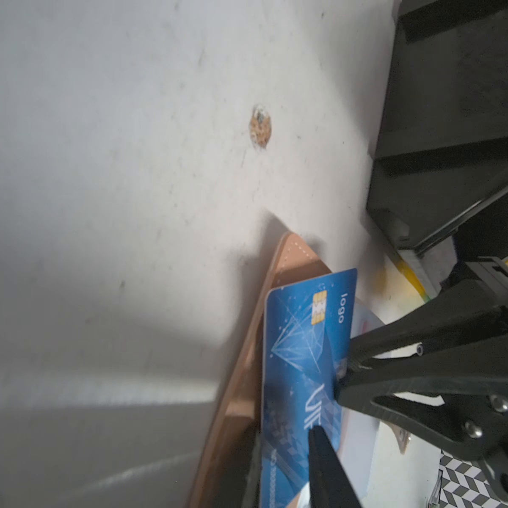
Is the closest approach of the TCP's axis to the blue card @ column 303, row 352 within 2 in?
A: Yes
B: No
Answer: A
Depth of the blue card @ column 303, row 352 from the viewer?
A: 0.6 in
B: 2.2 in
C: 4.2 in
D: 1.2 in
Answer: C
